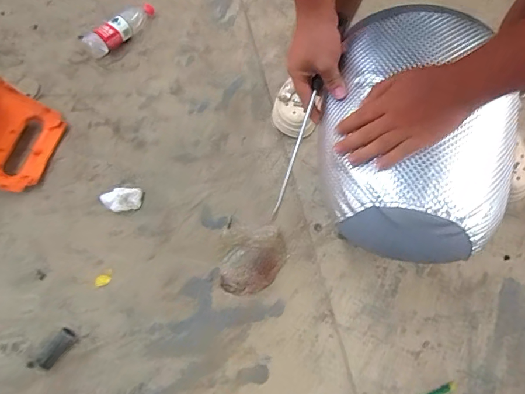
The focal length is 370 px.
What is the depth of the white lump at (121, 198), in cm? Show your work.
Opposite edges: (99, 199), (143, 199)
Actual span ≈ 10.3 cm
Span in pixels = 143 − 99 = 44 px
Distance from the camera = focal length × actual span / span in pixels = 370 × 10.3 / 44 = 86.6 cm
